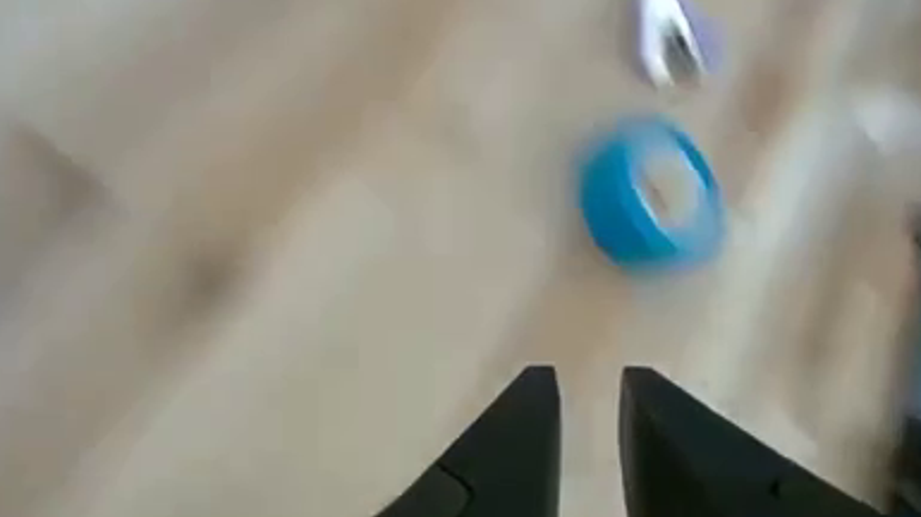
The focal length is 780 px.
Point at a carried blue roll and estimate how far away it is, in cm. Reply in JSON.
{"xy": [673, 223], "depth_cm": 34.7}
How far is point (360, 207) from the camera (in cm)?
27.4
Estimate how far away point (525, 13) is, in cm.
34.3
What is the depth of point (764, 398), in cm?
37.5
